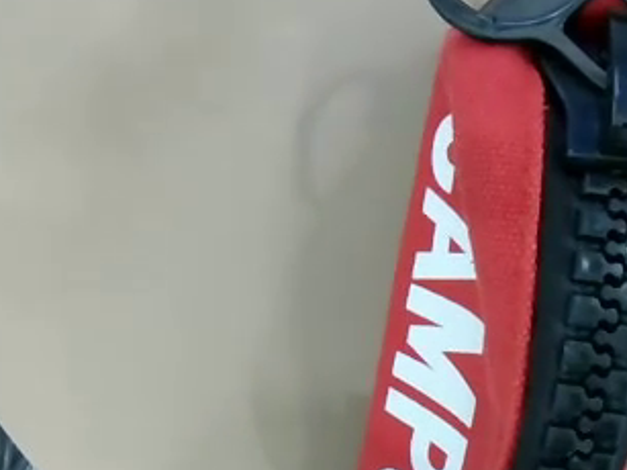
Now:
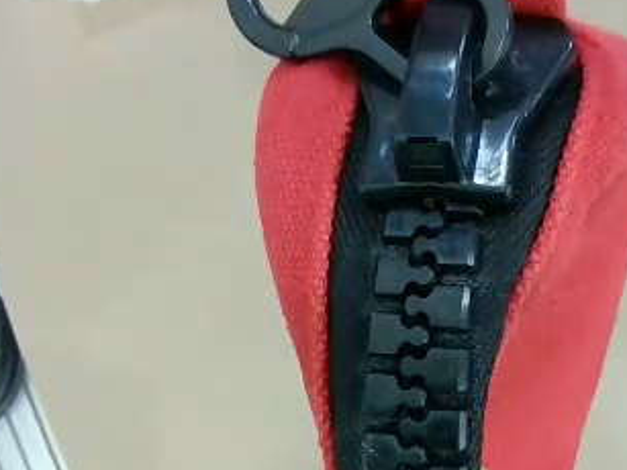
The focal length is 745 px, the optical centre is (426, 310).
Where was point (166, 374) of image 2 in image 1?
[202, 366]
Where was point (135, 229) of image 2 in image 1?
[71, 130]
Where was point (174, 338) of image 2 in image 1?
[195, 298]
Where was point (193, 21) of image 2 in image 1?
out of view
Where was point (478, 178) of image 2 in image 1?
moved
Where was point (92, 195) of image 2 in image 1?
out of view
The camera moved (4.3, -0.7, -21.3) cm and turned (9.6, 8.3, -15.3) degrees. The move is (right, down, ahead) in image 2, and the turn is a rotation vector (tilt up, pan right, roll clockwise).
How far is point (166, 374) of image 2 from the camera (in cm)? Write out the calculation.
Same point in image 1: (202, 366)
Lens distortion: too large to triangulate
Estimated depth ≈ 43.8 cm
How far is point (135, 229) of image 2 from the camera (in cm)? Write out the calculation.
Same point in image 1: (71, 130)
Lens distortion: too large to triangulate
Estimated depth ≈ 42.3 cm
